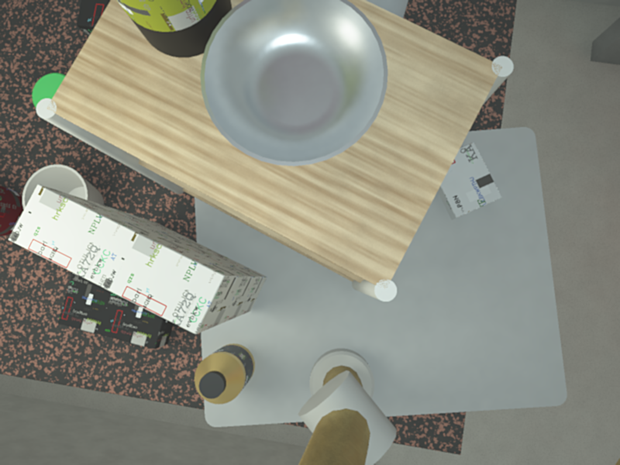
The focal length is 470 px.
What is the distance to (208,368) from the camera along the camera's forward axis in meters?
0.58

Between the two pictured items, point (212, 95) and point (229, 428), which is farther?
point (229, 428)

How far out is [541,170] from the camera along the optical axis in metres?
1.56

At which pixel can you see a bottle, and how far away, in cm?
(224, 373), 57.0 cm

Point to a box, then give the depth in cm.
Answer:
(137, 260), 41.1 cm

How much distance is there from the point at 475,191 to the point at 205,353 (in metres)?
0.45

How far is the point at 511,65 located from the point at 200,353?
54.5 cm

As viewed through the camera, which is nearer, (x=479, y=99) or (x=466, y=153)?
(x=479, y=99)

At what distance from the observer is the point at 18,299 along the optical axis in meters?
0.70

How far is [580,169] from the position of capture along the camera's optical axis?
5.111 feet

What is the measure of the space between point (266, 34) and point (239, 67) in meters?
0.03

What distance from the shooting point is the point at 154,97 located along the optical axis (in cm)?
37.2

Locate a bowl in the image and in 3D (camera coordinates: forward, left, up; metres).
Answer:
(294, 78), at (0.365, 0.012, 0.120)

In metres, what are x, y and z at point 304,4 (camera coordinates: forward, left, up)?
(0.351, 0.004, 0.171)

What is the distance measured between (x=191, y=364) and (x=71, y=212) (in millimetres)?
342

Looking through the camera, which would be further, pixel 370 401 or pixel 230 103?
pixel 370 401

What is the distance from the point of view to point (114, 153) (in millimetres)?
482

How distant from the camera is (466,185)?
0.67 meters

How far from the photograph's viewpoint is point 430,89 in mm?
364

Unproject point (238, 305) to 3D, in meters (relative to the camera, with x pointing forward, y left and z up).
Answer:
(0.555, 0.085, -0.087)
